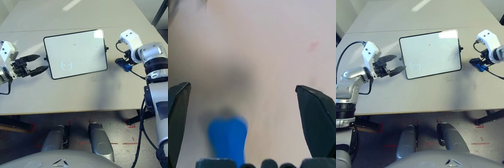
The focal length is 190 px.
From the camera's point of view, is the blue eraser at (227, 139) more than 80mm away? Yes or no? Yes.
What is the Euclidean distance between the blue eraser at (227, 139) and point (239, 43)? In mm, please. About 77mm, straight-line.
Find the depth of point (239, 43). In mm, please. I'd say 154mm.
Point (183, 153) — depth? In mm, please. The camera is 143mm from point (183, 153).
Distance of point (189, 127) from the lens? In mm, please. The camera is 146mm from point (189, 127).
Give the 3D distance separating point (285, 159) and point (183, 153). In mm, please. approx 79mm
how far away is point (186, 147) from the camera in this shot
In mm, please. Roughly 144mm from the viewpoint.
